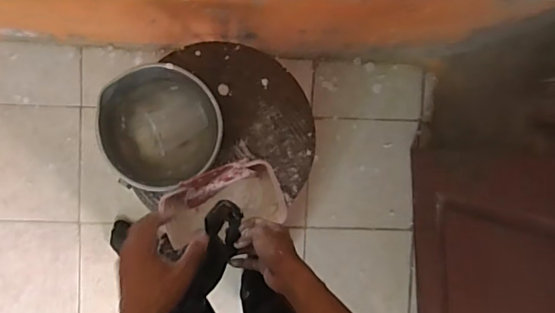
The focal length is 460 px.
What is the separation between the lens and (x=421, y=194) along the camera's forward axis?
1248 mm

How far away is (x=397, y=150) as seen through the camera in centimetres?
128.5

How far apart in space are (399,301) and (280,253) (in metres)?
0.865

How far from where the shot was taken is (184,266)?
0.503 metres

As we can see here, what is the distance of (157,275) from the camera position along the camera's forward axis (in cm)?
48.5

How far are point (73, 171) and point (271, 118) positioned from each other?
0.671m

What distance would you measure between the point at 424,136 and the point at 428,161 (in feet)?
0.279

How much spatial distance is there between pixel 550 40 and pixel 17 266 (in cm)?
133.2

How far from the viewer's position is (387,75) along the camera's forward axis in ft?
4.134

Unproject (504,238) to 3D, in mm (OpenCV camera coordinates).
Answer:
(426, 154, 881)

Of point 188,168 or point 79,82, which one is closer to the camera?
point 188,168

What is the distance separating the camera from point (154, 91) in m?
0.746

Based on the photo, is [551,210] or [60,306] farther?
[60,306]

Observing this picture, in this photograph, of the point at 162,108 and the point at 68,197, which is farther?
the point at 68,197

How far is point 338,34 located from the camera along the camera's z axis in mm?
978

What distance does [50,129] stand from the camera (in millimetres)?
1171

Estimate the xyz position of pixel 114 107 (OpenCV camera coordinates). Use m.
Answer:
(-0.264, -0.080, 0.733)

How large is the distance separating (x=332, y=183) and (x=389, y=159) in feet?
0.571

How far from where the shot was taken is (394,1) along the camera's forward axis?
2.516 feet

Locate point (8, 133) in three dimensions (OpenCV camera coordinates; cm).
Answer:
(-70.3, -5.9, 116.7)

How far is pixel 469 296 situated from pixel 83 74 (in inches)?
42.14
